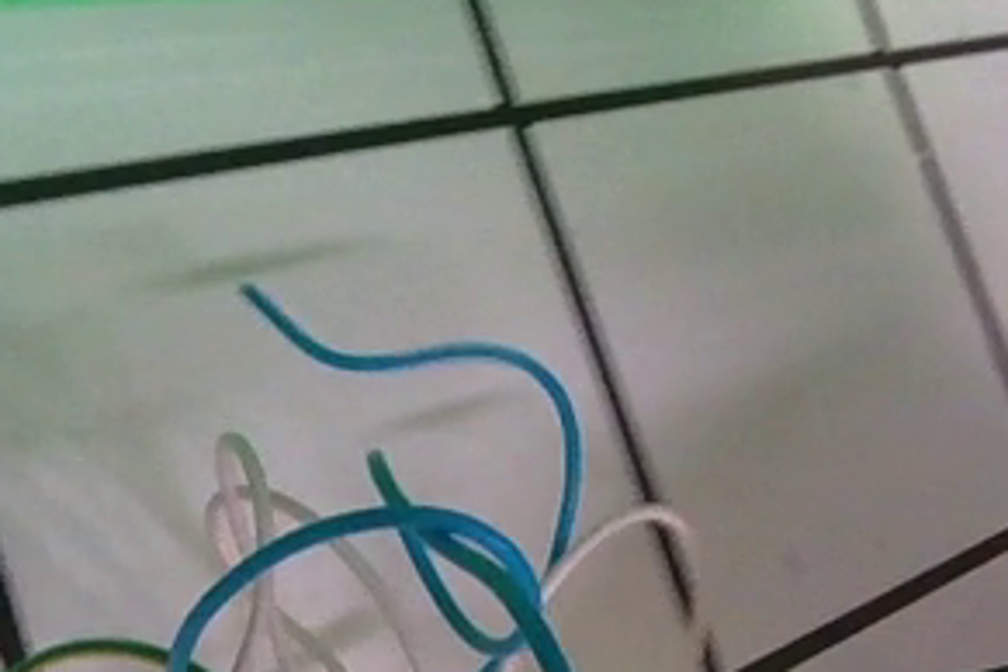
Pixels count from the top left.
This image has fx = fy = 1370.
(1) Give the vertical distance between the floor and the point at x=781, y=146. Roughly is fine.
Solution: 0 millimetres
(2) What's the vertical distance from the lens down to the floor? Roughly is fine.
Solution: 176 millimetres
